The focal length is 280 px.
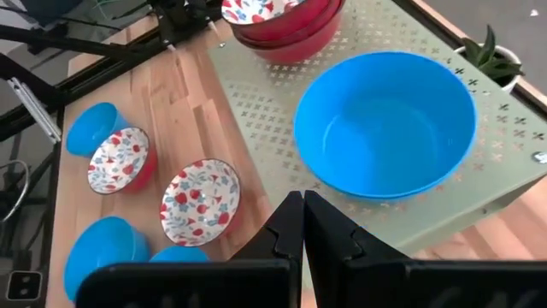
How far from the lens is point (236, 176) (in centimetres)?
36.9

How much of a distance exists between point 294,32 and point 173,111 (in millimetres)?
374

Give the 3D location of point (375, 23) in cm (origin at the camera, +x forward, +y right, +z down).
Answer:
(30.2, 10.6, -14.5)

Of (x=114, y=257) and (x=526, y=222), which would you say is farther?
(x=114, y=257)

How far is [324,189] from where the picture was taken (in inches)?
9.26

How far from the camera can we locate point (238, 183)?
1.185 feet

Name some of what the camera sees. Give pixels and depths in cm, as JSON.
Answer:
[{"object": "blue bowl", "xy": [385, 124], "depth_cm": 23.4}, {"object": "small potted plant", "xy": [489, 53], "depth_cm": 30.1}]

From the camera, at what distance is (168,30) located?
2.086ft

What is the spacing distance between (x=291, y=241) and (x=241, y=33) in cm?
24.4

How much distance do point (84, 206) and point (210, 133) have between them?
0.887 ft

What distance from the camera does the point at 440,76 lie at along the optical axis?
7.64 inches

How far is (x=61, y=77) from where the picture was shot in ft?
2.31

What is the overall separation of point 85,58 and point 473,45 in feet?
2.79

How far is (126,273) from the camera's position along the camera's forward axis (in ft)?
0.11

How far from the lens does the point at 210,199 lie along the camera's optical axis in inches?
16.40

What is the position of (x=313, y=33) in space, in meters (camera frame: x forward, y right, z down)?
(0.247, 0.030, -0.109)

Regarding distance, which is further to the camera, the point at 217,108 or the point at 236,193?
the point at 217,108

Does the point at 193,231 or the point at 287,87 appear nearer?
the point at 287,87
